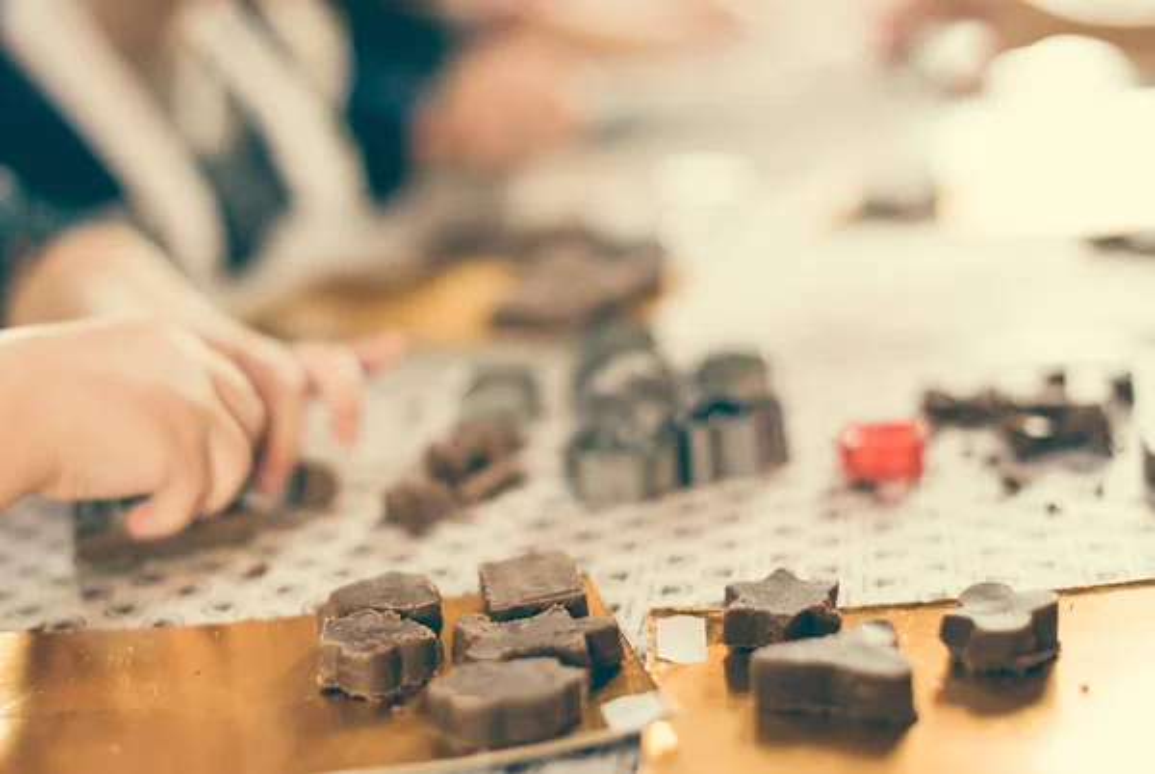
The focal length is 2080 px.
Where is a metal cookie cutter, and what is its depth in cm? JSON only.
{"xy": [620, 463], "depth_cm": 68.4}
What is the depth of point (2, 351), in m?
0.608
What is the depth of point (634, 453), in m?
0.687
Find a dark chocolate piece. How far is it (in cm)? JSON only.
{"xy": [541, 640], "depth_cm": 54.9}
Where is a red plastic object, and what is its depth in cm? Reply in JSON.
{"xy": [882, 451], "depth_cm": 67.9}
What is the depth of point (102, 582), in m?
0.646
